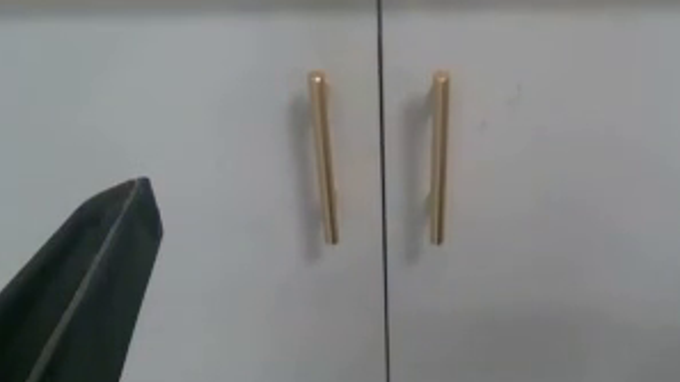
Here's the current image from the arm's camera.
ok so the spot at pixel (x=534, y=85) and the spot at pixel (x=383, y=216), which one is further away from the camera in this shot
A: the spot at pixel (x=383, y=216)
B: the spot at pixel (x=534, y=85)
A
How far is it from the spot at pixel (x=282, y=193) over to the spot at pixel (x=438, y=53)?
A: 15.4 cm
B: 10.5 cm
A
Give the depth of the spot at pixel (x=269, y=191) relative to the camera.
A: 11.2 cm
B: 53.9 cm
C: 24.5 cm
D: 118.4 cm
B
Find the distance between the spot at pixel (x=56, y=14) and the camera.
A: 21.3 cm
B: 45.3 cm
B
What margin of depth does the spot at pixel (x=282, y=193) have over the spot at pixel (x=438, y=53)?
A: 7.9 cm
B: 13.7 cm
A
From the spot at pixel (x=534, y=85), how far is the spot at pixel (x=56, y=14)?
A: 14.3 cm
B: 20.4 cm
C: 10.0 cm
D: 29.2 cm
D
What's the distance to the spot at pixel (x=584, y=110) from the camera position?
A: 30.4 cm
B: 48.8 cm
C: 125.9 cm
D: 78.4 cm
B
